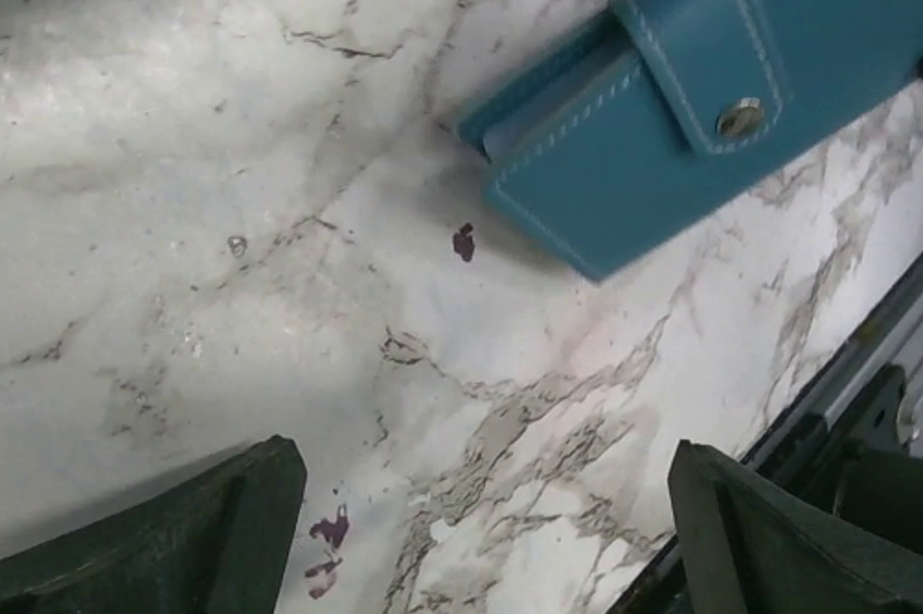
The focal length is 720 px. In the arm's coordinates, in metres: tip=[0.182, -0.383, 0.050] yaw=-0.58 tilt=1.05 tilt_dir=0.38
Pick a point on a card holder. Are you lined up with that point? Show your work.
Card holder: pixel (773, 30)
Where the gripper would land if lowered vertically: (378, 439)
Offset right in the picture ~ 0.033 m
Offset up in the picture ~ 0.084 m
Picture right, in the arm's axes = (cos(yaw), sin(yaw)) = (cos(-0.58), sin(-0.58)) = (0.836, -0.548)
Picture up, in the arm's axes = (-sin(yaw), cos(yaw)) = (0.548, 0.836)
Move = offset right * picture right + offset up * picture up = 0.033 * (0.836, -0.548) + 0.084 * (0.548, 0.836) = (0.074, 0.052) m
New position = tip + move = (0.182, -0.383) + (0.074, 0.052) = (0.256, -0.331) m
Length of the move = sqrt(0.074**2 + 0.052**2) = 0.090 m
Lined up (within 0.02 m)? 0.090 >= 0.02, so no
